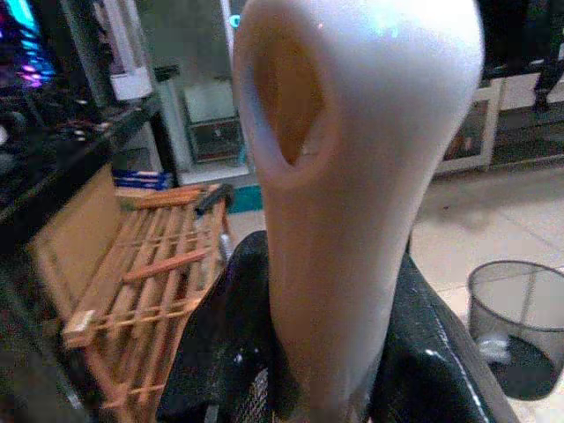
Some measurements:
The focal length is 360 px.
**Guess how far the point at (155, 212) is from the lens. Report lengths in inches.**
39.6

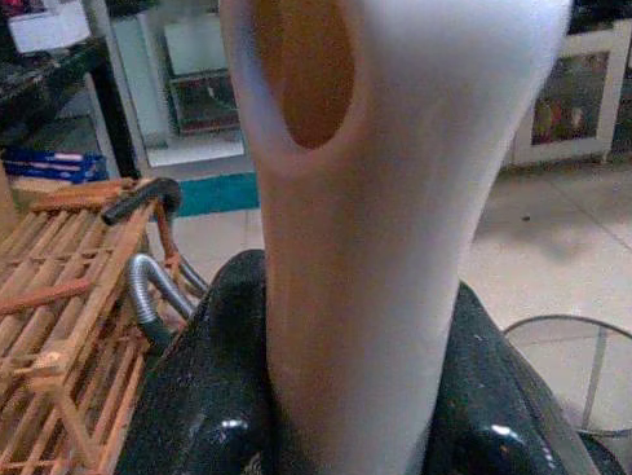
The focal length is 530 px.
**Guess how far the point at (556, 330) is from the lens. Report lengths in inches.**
35.6

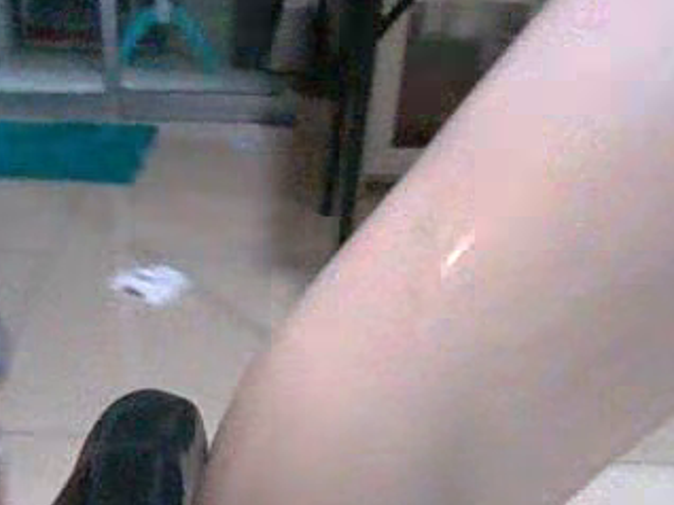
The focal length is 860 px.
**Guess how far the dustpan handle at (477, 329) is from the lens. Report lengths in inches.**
2.3

